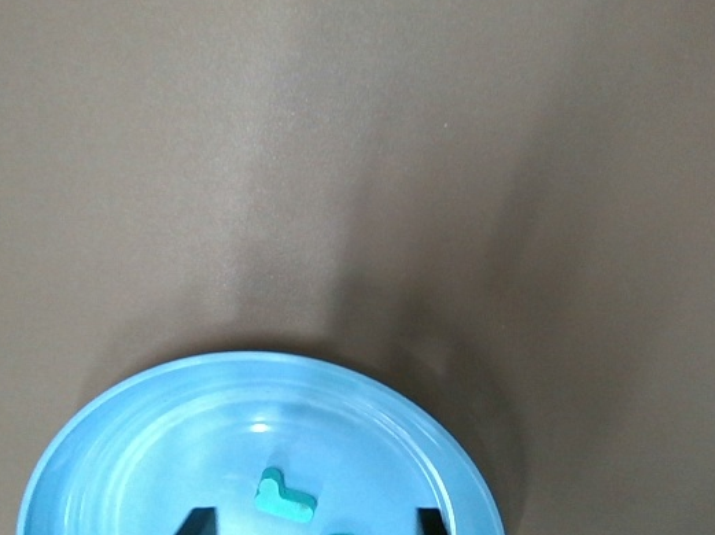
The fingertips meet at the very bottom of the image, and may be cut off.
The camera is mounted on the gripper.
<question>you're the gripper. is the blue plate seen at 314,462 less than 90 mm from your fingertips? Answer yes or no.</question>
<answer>yes</answer>
